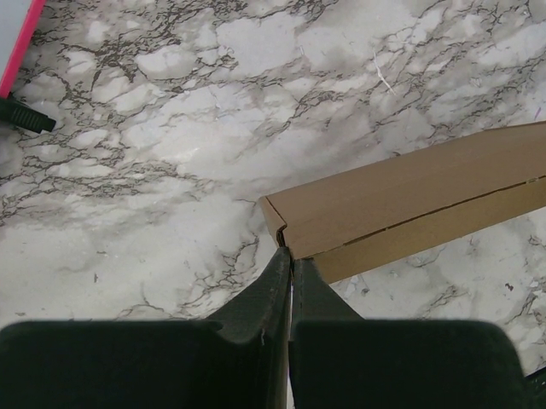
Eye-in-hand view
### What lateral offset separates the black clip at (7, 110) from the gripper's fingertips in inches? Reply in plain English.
Seen from the wrist camera, the black clip at (7, 110) is offset from the fingertips by 6.8 inches to the left.

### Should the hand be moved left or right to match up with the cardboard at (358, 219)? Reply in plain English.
To grasp the cardboard, the jaws have to slide right.

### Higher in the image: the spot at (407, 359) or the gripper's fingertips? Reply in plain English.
The gripper's fingertips are higher in the image.

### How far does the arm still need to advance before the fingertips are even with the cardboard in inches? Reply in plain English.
The gripper's remaining advance to be level with the cardboard is 0.5 inches.

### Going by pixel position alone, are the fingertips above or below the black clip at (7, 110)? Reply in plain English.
The fingertips appear below the black clip at (7, 110) in the photo.

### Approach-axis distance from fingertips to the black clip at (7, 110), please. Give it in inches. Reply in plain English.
Along the gripper's pointing direction, the black clip at (7, 110) lies ahead of the fingertips by 4.1 inches.

